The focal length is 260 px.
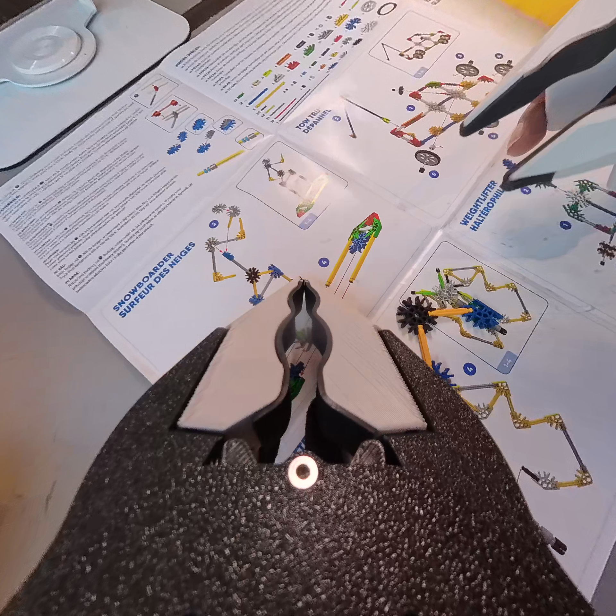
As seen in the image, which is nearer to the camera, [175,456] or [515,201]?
[175,456]

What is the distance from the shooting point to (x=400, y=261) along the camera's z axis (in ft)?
0.55

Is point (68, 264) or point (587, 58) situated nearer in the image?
point (587, 58)

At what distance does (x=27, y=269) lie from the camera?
17.6cm

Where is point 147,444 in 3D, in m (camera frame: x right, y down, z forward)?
(-0.037, 0.032, 0.060)

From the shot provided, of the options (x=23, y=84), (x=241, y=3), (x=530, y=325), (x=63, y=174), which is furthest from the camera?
(x=241, y=3)

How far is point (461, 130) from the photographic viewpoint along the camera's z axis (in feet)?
0.41

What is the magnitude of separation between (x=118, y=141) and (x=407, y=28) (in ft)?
0.89

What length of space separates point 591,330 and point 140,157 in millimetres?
325

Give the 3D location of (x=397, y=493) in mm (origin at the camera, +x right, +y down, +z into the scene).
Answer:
(17, 35, 49)

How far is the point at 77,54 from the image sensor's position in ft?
0.77

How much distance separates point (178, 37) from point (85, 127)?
0.12 meters

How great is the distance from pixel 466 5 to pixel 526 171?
26.7cm

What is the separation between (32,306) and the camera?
16.8 cm

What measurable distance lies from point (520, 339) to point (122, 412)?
0.23 metres

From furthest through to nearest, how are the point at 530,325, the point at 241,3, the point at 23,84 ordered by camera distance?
1. the point at 241,3
2. the point at 23,84
3. the point at 530,325

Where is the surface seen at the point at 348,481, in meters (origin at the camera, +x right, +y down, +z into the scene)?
(0.008, 0.034, 0.051)

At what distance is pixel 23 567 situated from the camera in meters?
0.13

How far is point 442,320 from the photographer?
0.504 ft

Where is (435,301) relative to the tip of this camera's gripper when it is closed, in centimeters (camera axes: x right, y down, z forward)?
(7.7, 1.1, 0.4)

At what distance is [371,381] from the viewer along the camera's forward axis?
0.252ft

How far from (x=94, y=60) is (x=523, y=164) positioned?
35.7 centimetres

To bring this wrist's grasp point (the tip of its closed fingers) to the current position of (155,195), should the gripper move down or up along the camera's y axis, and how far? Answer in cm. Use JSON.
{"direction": "up", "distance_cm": 6.9}

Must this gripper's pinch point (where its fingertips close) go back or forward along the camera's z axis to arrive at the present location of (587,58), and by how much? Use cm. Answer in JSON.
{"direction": "back", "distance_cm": 4.6}

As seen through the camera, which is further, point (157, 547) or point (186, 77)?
point (186, 77)

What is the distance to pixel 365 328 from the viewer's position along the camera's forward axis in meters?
0.10

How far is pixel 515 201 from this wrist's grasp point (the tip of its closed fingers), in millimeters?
154
